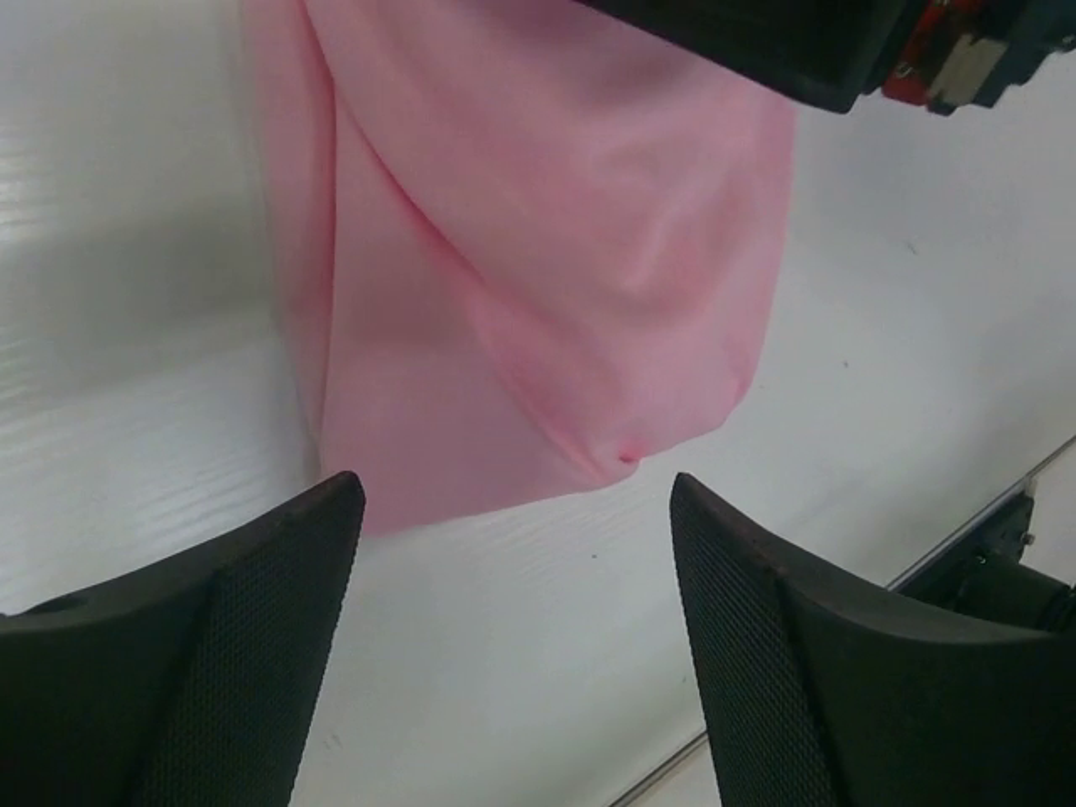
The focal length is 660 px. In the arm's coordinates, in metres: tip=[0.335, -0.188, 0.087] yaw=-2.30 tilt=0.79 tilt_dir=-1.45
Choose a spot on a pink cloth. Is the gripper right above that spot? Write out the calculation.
Pink cloth: at (528, 200)
Going straight down, the gripper lands at: (399, 407)
Gap right in the image ≈ 0.035 m
Gap up in the image ≈ 0.060 m
Image right, in the arm's axes = (cos(yaw), sin(yaw)) = (cos(-2.30), sin(-2.30)) = (-0.666, -0.746)
Image up, in the arm's axes = (-sin(yaw), cos(yaw)) = (0.746, -0.666)
Move = gap right × image right + gap up × image up = 0.035 × (-0.666, -0.746) + 0.060 × (0.746, -0.666) = (0.021, -0.066) m
Goal = tip + move = (0.335, -0.188) + (0.021, -0.066) = (0.356, -0.254) m
Length of the move = √(0.021² + (-0.066)²) = 0.069 m
Lined up (within 0.02 m)? 0.069 ≥ 0.02, so no
